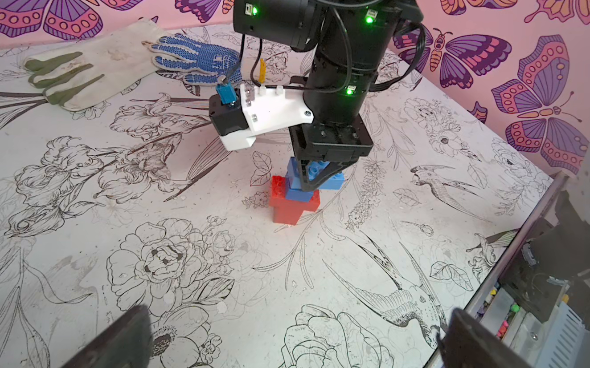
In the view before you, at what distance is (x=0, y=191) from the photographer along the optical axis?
0.357 m

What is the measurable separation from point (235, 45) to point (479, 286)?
618 millimetres

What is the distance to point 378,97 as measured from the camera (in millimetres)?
659

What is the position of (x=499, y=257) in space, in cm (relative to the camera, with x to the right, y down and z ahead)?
(32.7, 10.7, 48.4)

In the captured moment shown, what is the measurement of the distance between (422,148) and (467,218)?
0.496 ft

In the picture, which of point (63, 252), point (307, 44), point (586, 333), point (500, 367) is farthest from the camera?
point (586, 333)

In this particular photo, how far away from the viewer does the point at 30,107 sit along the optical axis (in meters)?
0.429

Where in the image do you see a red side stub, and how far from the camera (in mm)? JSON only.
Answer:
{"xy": [278, 187], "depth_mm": 383}

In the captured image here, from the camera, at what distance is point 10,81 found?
1.458 feet

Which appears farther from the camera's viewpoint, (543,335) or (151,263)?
(543,335)

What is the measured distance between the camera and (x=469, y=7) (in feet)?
2.183

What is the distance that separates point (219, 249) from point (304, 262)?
108 mm

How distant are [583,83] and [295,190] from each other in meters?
0.645

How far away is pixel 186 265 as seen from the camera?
1.186ft

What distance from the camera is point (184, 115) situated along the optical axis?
491mm

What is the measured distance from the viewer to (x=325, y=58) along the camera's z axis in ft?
0.799

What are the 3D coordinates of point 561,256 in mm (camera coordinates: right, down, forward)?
(385, 96, 436)

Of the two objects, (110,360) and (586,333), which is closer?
(110,360)
